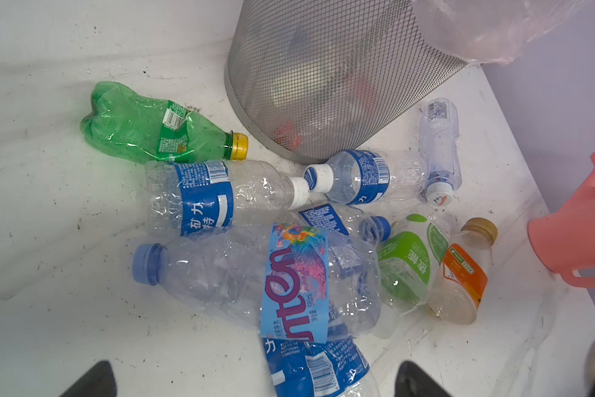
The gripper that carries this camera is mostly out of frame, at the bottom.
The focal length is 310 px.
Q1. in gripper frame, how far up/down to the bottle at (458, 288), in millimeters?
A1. Down 149 millimeters.

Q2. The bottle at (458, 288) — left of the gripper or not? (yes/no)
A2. No.

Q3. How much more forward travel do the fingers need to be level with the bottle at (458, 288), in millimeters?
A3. 211 millimeters.

